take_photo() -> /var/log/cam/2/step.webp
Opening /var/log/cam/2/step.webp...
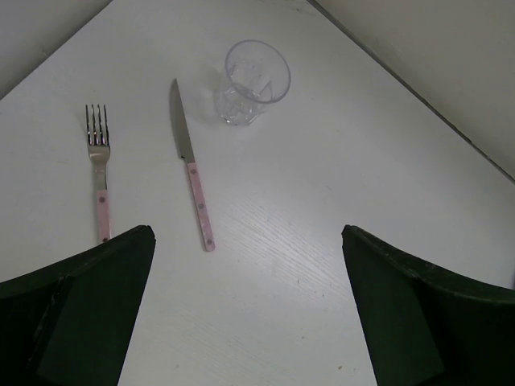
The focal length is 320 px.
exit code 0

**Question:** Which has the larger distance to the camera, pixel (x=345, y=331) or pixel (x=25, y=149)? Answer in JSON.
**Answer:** {"answer": "pixel (x=345, y=331)"}

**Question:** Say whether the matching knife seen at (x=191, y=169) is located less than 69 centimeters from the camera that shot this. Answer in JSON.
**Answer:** {"answer": true}

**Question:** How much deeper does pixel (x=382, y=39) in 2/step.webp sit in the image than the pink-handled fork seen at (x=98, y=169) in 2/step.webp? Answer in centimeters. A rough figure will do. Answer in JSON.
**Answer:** {"answer_cm": 19}

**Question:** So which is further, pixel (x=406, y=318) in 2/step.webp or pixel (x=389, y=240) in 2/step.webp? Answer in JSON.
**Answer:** {"answer": "pixel (x=389, y=240) in 2/step.webp"}

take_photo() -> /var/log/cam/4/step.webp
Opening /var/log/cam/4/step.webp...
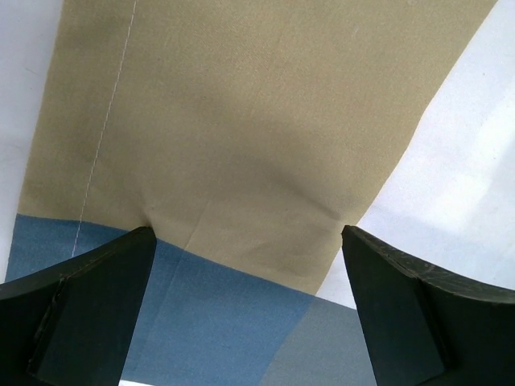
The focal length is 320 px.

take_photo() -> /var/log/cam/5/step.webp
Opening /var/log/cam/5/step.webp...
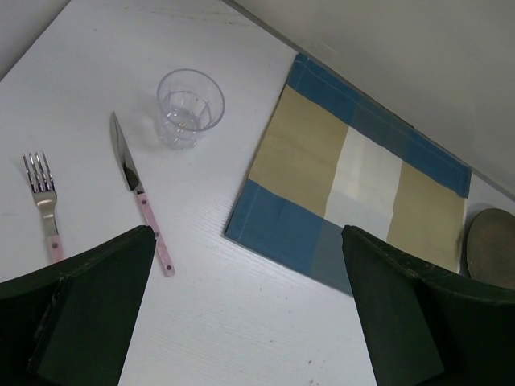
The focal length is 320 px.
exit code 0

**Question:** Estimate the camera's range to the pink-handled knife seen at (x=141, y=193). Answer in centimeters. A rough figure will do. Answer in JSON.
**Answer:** {"answer_cm": 42}

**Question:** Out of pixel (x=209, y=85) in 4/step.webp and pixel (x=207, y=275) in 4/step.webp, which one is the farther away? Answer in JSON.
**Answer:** {"answer": "pixel (x=207, y=275) in 4/step.webp"}

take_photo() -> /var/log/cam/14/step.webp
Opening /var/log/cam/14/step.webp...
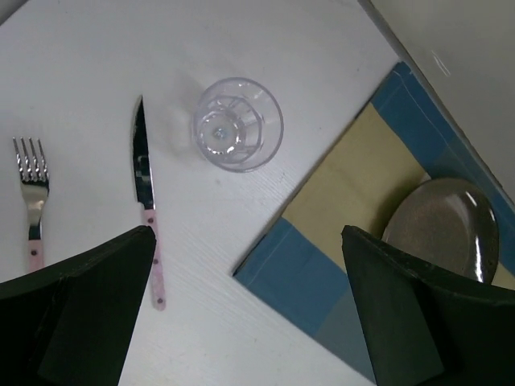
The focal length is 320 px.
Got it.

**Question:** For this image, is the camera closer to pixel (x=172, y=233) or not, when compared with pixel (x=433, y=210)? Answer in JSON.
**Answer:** {"answer": true}

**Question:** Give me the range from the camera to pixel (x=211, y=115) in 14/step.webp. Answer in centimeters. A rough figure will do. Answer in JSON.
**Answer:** {"answer_cm": 35}

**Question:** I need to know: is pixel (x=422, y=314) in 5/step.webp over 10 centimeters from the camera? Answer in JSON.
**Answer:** {"answer": false}

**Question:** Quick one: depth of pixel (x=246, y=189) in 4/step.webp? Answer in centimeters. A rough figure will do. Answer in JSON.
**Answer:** {"answer_cm": 14}

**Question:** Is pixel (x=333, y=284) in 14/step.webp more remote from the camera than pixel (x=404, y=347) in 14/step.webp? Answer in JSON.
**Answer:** {"answer": true}

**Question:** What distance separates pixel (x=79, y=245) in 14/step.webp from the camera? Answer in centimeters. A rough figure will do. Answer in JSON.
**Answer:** {"answer_cm": 32}

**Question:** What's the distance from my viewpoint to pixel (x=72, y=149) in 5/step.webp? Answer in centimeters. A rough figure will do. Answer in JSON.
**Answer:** {"answer_cm": 40}

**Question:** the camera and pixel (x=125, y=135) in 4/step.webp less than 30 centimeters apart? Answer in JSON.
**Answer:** {"answer": true}

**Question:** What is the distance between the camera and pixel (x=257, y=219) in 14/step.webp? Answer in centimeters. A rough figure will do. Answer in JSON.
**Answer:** {"answer_cm": 38}

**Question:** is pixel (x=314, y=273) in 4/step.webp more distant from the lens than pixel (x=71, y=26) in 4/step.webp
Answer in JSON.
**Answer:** {"answer": true}

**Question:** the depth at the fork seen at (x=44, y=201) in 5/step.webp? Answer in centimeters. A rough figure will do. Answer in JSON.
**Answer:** {"answer_cm": 37}

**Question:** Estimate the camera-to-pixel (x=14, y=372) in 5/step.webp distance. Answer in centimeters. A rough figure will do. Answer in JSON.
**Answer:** {"answer_cm": 7}

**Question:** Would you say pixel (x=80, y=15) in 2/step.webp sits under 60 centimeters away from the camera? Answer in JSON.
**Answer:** {"answer": true}

